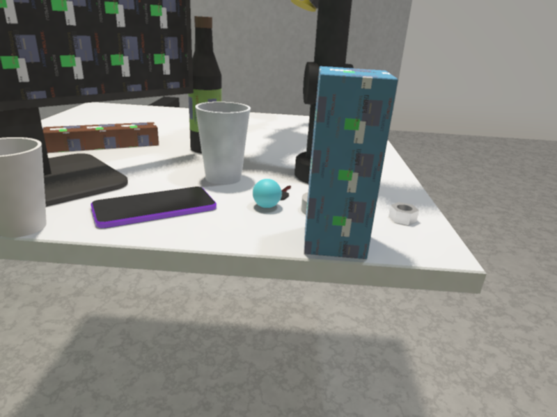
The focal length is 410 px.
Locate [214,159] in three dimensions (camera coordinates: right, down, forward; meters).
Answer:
(-0.094, -0.072, 0.598)

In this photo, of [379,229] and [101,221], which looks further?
[379,229]

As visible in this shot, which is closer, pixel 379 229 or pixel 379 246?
pixel 379 246

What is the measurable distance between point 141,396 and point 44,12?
123.6 centimetres

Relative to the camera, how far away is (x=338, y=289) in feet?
6.470

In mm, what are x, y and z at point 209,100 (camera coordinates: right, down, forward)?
(-122, -191, 714)

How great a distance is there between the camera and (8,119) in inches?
20.99

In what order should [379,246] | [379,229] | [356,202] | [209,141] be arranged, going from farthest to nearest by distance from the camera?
[209,141], [379,229], [379,246], [356,202]

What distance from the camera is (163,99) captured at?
8.585ft

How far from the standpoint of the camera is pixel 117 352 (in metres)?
1.532

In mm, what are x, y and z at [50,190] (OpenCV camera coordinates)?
(-305, -25, 542)

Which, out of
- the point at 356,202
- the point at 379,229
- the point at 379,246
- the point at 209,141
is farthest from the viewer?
the point at 209,141

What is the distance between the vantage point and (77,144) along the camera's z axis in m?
0.721

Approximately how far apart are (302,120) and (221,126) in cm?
50.9

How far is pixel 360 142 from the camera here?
390 millimetres

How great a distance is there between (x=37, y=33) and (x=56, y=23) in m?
0.027

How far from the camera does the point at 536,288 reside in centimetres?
206.9

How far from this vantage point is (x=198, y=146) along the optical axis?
2.455 feet

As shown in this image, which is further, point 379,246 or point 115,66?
point 115,66

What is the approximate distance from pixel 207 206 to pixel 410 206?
0.270 metres

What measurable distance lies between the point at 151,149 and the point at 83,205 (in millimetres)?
256

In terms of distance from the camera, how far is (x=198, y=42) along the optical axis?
68.7cm

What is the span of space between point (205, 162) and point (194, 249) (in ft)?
0.671
